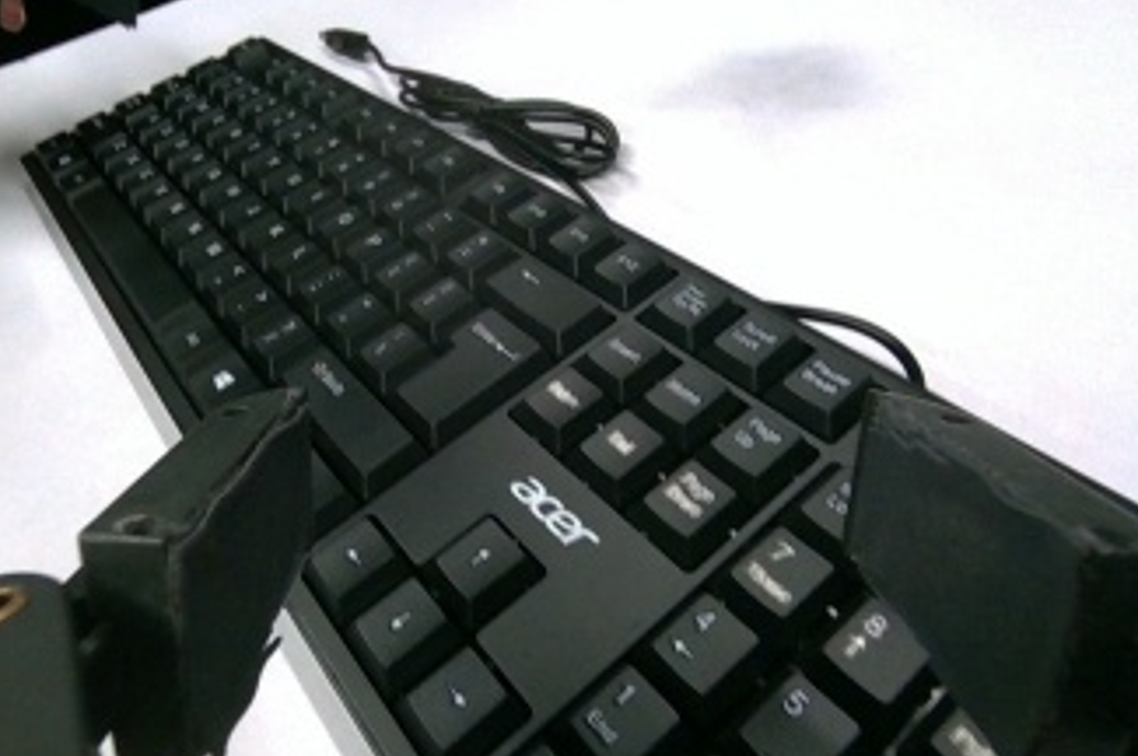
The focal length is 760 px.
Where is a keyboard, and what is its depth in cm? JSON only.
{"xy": [593, 624], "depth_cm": 13.8}
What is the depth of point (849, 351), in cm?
16.7
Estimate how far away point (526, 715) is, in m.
0.131
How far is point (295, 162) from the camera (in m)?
0.282
